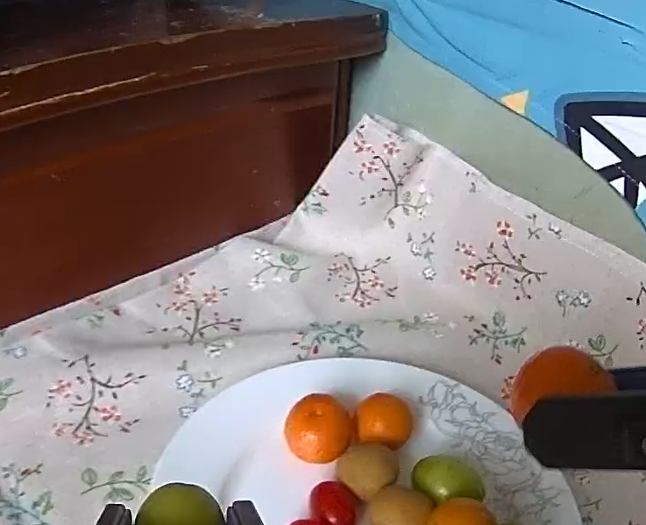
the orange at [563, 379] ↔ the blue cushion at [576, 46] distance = 24.3 cm
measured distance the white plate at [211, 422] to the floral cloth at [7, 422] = 10.6 cm
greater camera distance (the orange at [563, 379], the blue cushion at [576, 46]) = the blue cushion
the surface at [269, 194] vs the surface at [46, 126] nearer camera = the surface at [46, 126]
